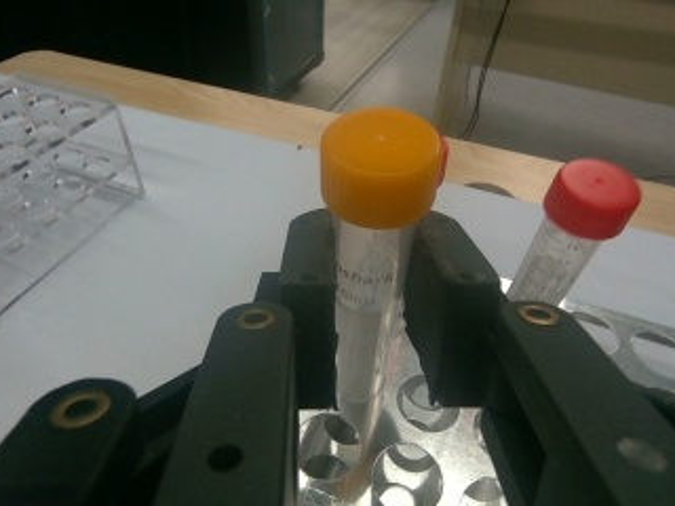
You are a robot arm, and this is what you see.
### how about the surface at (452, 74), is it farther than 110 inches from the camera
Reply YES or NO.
NO

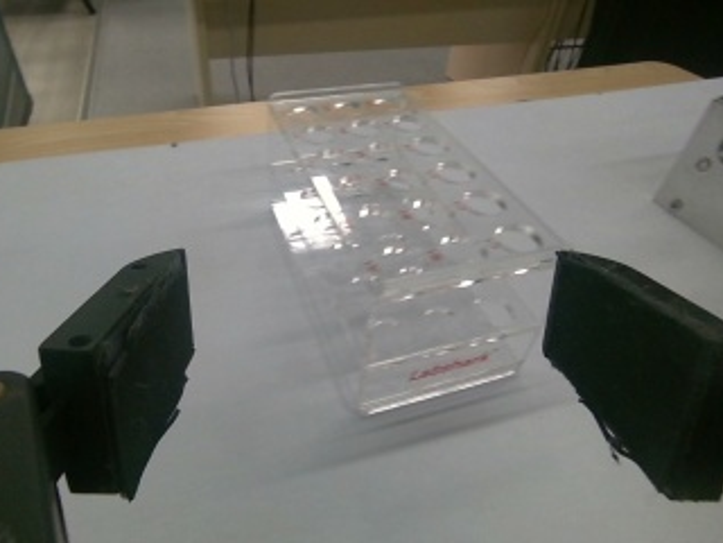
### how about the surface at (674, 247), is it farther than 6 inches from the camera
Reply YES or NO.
YES

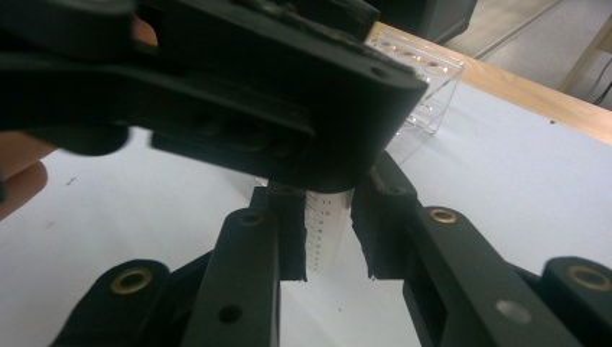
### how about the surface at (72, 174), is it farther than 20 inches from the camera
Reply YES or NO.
NO

